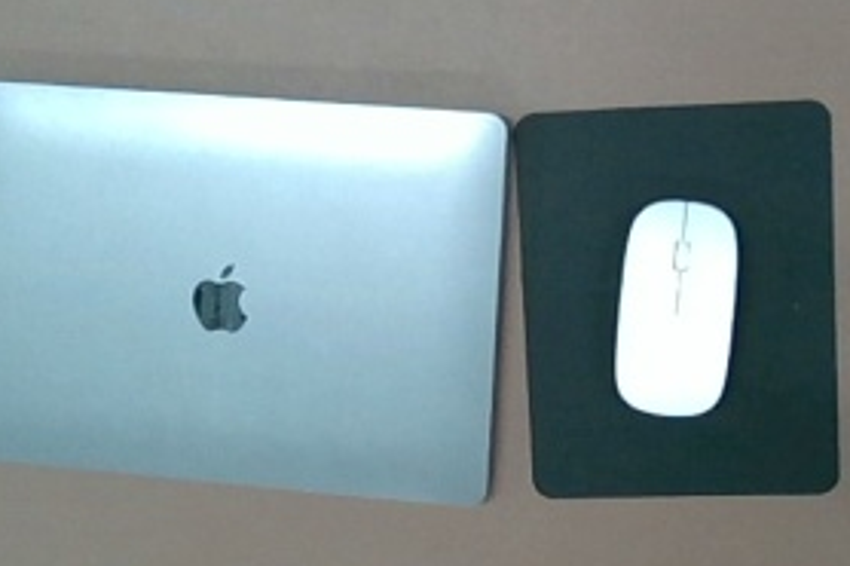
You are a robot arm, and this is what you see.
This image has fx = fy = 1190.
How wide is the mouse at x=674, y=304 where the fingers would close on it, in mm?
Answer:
About 59 mm
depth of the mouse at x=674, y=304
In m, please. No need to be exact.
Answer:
About 0.62 m
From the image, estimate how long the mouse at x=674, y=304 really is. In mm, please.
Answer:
About 113 mm
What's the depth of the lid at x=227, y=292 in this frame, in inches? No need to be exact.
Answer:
About 25 in
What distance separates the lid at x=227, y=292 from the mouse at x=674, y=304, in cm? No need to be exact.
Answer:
About 24 cm
